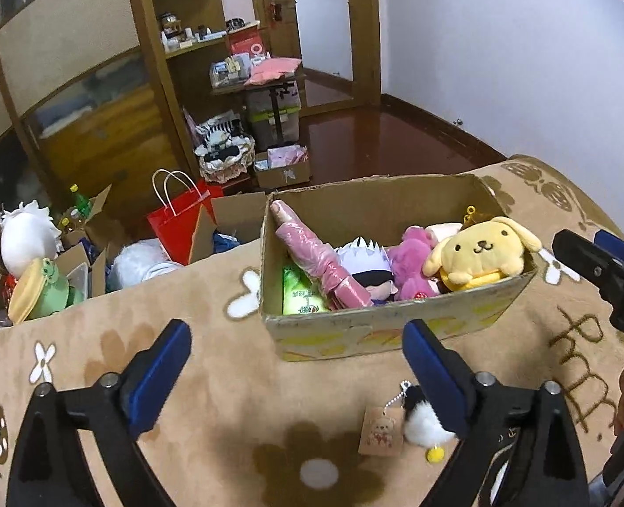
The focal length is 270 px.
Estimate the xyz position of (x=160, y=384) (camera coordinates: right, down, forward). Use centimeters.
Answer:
(-5.0, 4.5, 7.4)

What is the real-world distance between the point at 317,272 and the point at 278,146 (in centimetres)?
116.7

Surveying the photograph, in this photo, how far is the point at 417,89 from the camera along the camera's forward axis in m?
1.579

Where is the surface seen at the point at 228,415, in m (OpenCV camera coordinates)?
(-0.083, 0.165, 0.231)

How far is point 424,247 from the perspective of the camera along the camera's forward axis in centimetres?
27.4

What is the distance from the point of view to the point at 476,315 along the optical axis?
0.223 metres

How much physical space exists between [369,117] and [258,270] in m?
1.874

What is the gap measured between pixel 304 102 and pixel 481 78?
121.1 cm

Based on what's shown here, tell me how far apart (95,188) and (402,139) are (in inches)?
70.46

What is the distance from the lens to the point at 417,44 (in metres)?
1.330

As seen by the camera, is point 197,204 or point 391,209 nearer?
point 391,209

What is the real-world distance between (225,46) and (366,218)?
1242 millimetres

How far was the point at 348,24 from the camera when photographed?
1412 millimetres

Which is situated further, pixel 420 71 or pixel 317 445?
pixel 420 71

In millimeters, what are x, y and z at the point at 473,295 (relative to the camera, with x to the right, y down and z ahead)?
(127, 34, 186)

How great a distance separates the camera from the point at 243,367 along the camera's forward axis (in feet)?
0.878

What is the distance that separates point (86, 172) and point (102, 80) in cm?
44.9

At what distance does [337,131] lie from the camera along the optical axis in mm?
1671

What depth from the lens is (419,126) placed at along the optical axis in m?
1.714

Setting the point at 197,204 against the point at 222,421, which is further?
the point at 197,204

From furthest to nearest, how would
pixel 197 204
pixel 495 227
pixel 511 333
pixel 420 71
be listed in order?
pixel 420 71 → pixel 197 204 → pixel 511 333 → pixel 495 227

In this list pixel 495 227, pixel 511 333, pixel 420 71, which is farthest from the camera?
pixel 420 71

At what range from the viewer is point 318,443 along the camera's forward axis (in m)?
0.213
